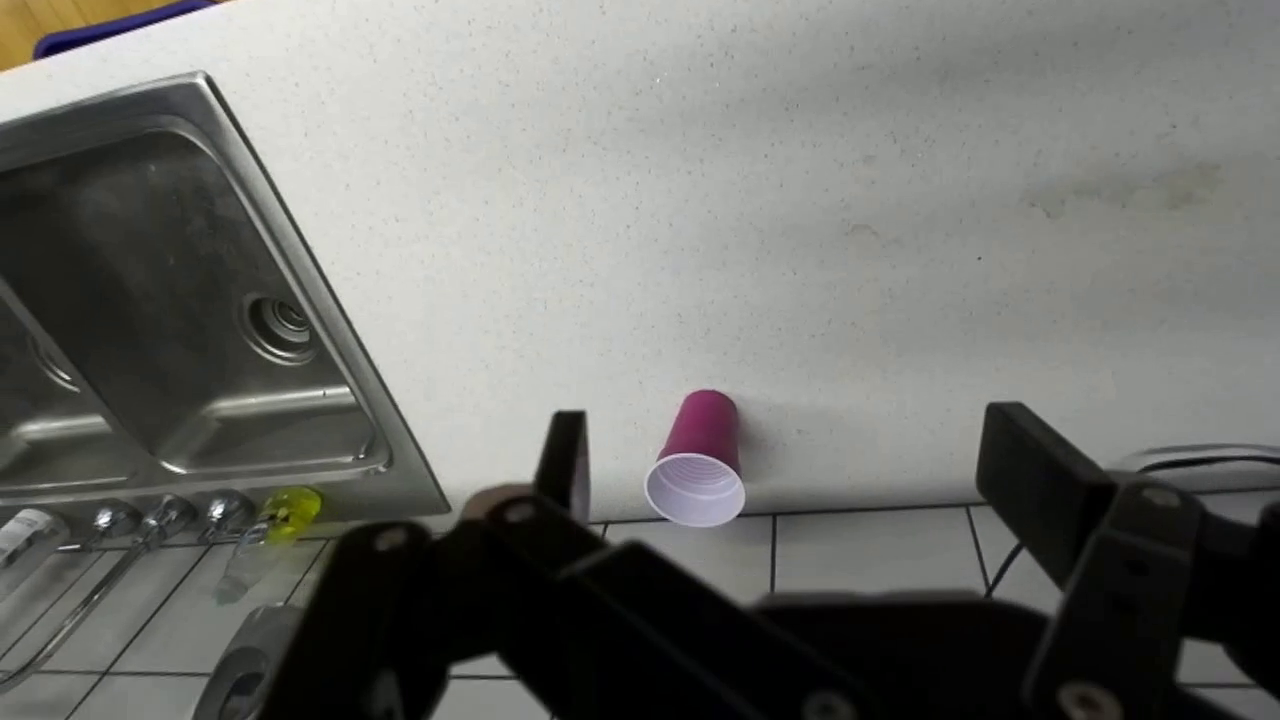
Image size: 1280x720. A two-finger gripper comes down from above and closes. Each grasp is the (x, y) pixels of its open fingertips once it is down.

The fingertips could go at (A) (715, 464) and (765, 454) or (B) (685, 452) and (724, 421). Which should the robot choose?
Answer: A

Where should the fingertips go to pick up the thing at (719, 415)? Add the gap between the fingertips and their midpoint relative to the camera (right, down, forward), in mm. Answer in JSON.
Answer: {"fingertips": [[654, 437], [750, 453]], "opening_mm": 90, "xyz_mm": [52, 87, 676]}

